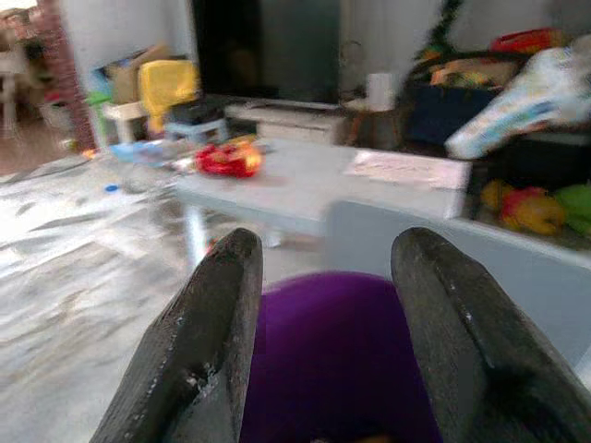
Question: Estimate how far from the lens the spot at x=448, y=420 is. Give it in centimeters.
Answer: 7.0 centimeters

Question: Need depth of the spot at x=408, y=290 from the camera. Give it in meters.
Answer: 0.090 meters

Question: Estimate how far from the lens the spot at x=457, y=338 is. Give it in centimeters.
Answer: 6.4 centimeters

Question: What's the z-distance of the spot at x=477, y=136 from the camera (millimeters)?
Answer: 1253 millimeters

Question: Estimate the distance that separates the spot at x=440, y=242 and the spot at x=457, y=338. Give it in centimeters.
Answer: 2.8 centimeters

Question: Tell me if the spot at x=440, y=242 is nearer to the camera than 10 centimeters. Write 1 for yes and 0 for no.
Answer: 1

